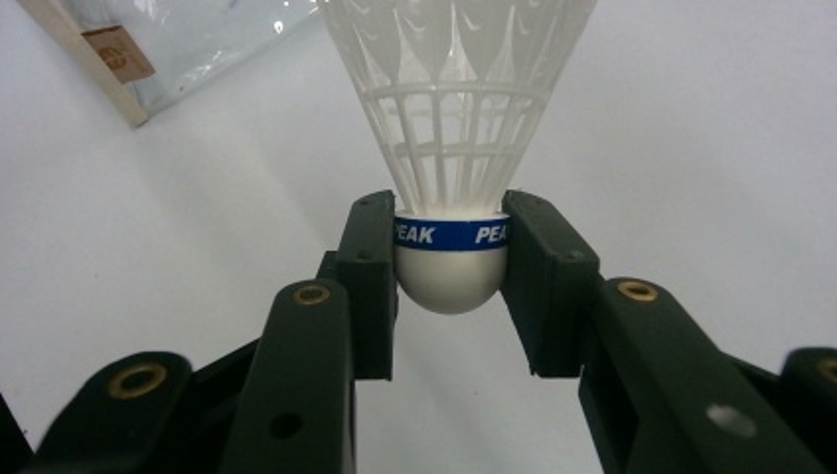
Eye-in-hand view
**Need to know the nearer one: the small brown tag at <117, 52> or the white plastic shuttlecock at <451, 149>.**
The white plastic shuttlecock

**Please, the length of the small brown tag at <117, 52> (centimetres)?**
2.8 cm

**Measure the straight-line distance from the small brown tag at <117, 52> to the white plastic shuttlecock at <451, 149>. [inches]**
8.0 in

